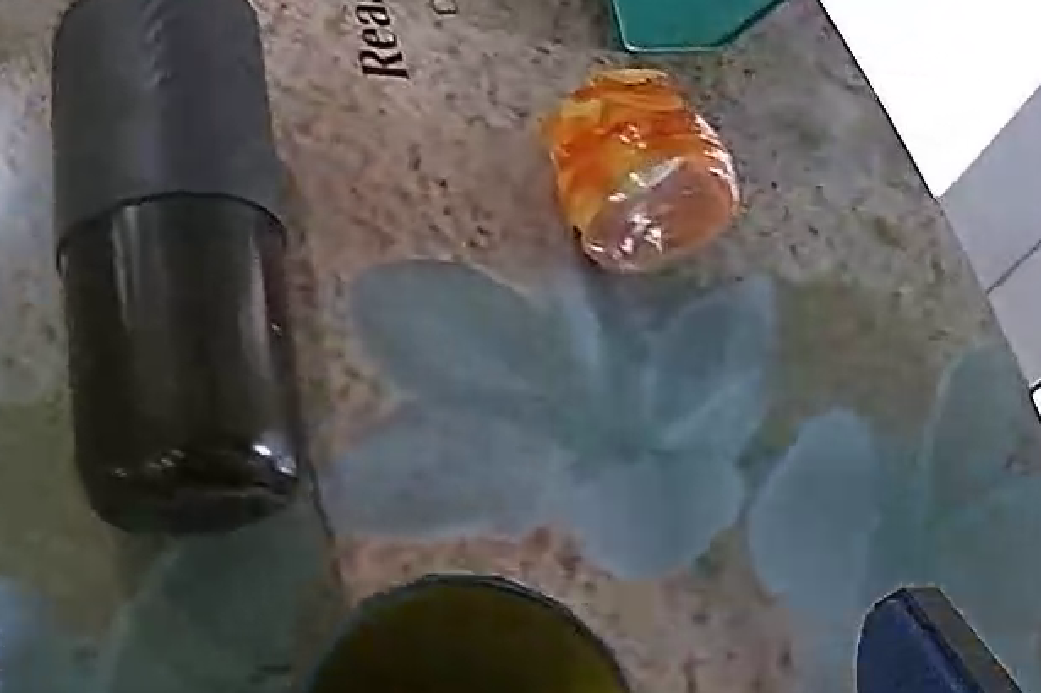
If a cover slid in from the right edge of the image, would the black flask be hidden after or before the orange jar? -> after
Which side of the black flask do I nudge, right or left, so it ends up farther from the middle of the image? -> right
